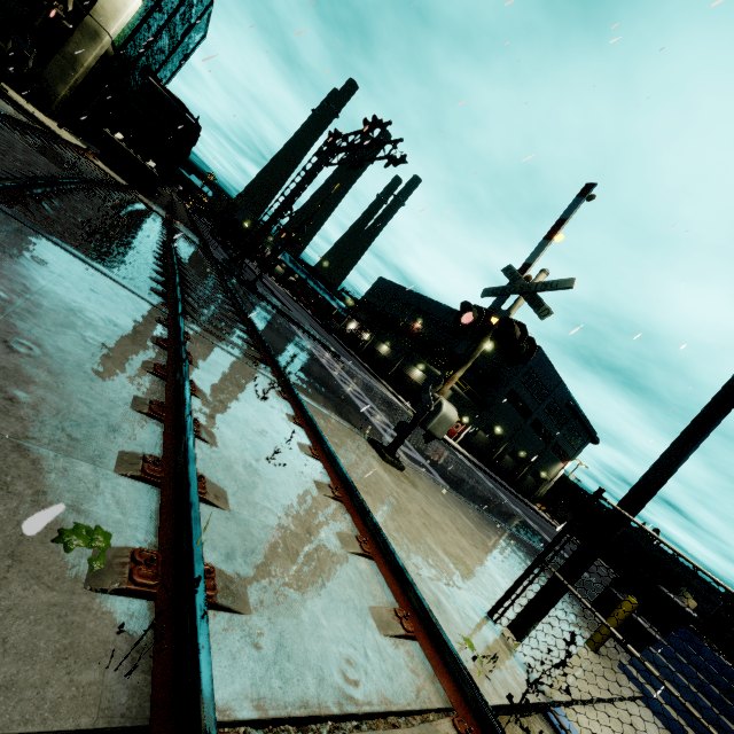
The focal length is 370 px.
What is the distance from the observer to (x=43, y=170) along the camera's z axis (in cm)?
812

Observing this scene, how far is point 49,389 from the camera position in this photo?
232cm

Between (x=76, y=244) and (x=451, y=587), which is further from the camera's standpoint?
(x=76, y=244)

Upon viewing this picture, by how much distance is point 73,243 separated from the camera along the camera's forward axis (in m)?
5.48

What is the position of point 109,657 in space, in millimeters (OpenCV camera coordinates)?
(-958, 1082, 1365)

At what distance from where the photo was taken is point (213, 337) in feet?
19.7

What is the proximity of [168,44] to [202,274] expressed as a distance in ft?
94.7

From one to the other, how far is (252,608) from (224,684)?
447 mm

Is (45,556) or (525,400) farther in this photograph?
(525,400)

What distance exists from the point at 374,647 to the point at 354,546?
3.22 ft

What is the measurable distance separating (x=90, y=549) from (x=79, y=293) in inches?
127

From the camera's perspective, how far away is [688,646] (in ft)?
26.9

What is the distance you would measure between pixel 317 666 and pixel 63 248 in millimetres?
5313

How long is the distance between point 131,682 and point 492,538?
9.08 metres

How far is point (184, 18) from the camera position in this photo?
90.9 ft

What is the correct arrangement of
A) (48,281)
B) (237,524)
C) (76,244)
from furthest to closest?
(76,244) > (48,281) > (237,524)

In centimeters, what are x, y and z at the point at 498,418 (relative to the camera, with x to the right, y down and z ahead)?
(1606, 624, 4488)

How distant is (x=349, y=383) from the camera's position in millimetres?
17625

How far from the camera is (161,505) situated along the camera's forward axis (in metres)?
2.11

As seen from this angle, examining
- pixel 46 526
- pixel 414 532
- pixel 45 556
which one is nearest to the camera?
pixel 45 556

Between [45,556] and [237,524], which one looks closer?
[45,556]

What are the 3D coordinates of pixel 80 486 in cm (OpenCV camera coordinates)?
(-147, 62, 189)

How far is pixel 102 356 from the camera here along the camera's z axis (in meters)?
3.11
